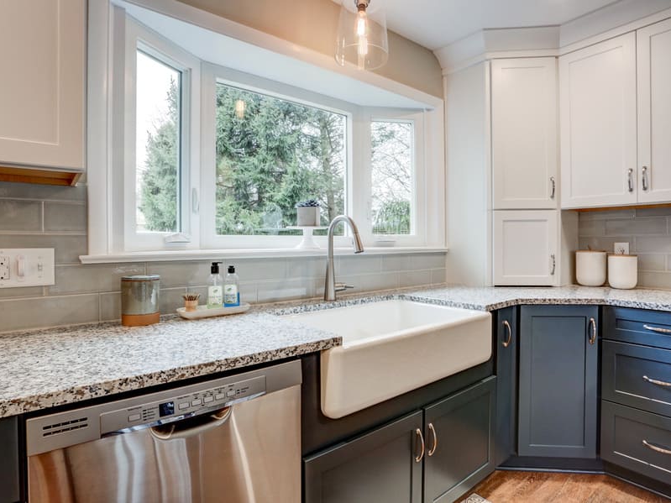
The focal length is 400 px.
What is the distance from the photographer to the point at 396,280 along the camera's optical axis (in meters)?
2.36

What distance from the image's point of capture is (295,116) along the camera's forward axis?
7.00 feet

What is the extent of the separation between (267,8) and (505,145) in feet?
4.97

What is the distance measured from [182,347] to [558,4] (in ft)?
7.95

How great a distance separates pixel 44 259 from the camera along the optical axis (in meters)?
1.27

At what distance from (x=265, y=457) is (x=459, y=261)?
6.17ft

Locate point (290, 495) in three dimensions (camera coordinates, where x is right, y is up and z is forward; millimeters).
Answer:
(-125, -673, 1094)

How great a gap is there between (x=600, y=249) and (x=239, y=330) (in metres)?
2.31

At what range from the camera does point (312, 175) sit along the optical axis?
2201mm

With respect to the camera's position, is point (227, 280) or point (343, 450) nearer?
point (343, 450)

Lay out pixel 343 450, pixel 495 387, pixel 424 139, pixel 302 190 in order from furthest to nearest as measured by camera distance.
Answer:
pixel 424 139
pixel 302 190
pixel 495 387
pixel 343 450

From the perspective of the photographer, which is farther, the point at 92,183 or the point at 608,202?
the point at 608,202

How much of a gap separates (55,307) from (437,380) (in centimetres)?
135

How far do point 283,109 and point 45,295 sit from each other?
1.37 m

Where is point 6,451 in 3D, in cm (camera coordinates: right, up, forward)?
(-61, -37, 73)

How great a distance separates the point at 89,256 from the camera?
1.33 metres

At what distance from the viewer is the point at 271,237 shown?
2.00 metres

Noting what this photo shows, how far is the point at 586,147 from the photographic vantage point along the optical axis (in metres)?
2.25

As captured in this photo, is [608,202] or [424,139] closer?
[608,202]

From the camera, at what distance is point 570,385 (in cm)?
193

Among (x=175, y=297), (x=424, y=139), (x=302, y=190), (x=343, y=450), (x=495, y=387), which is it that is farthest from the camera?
(x=424, y=139)

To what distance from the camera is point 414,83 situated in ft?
7.92

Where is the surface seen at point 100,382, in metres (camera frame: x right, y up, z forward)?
(-0.48, -0.27, 0.81)
